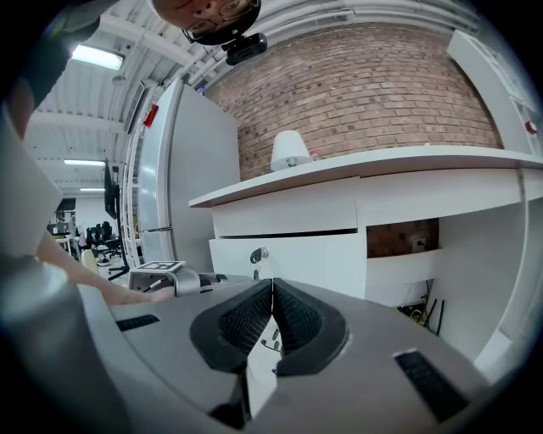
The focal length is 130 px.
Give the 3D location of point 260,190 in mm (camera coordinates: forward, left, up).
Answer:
(203, 20, 40)

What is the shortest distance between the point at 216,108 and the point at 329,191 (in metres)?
0.952

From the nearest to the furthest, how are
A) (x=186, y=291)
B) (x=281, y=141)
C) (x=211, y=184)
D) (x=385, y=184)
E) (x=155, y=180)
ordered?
1. (x=186, y=291)
2. (x=385, y=184)
3. (x=155, y=180)
4. (x=281, y=141)
5. (x=211, y=184)

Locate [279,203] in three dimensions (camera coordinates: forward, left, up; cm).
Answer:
(22.1, -1.2, 2.1)

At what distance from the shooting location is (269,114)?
31.85 inches

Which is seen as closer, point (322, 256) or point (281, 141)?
point (322, 256)

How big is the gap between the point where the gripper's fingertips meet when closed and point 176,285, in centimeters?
10.8

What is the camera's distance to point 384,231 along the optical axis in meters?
0.546

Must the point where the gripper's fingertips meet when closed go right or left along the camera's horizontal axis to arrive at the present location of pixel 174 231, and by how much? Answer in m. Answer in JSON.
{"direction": "left", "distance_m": 0.383}

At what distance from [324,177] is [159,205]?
544 millimetres

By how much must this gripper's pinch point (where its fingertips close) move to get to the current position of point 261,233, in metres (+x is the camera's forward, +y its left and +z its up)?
(0.136, 0.014, 0.018)

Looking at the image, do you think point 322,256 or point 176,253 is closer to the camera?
point 322,256

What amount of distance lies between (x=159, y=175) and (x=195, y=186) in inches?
6.76

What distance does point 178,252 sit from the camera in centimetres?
44.0

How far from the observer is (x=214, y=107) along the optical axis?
652mm

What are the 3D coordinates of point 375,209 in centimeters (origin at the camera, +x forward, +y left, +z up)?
(16.3, -15.4, 0.8)

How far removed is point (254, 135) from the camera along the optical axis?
87.2 centimetres

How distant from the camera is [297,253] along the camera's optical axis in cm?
20.9

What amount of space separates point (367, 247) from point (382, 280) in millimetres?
190

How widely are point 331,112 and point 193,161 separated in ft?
2.724

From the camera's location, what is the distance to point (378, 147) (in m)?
0.529

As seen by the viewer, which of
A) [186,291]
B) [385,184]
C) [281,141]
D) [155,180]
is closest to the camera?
[186,291]

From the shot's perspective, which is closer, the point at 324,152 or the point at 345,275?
the point at 345,275

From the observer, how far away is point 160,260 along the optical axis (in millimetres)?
403

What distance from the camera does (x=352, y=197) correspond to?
0.171m

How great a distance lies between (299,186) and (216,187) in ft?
1.935

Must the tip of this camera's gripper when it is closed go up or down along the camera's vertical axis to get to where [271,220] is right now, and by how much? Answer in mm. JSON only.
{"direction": "up", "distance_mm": 43}
